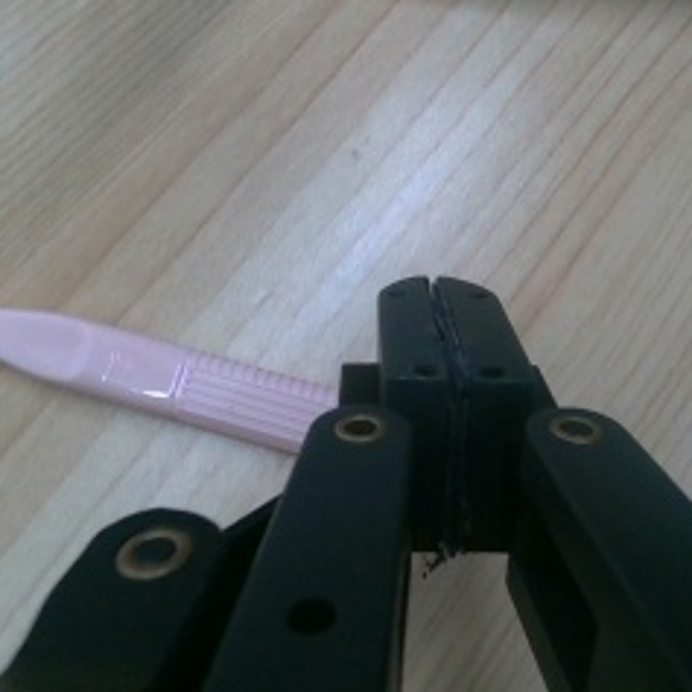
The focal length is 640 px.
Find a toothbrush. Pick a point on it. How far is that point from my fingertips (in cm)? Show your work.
Where the fingertips would meet: pixel (448, 353), depth ~ 11.2 cm
Toothbrush: pixel (261, 407), depth ~ 11.6 cm
Forward = object depth - fingertip depth = 11.6 - 11.2 = 0.4 cm
Right of the fingertips ~ -3.4 cm
Down from the fingertips ~ 1.0 cm
Distance = sqrt(forward**2 + right**2 + down**2) = sqrt(0.4**2 + (-3.4)**2 + 1.0**2) = 3.6 cm
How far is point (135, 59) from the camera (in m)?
0.13
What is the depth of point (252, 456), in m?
0.11
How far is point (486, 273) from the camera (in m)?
0.12
